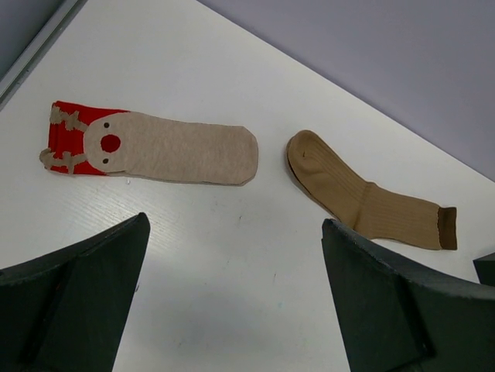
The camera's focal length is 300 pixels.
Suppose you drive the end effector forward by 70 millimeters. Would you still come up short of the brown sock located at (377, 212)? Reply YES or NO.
YES
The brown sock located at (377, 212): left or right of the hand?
Right
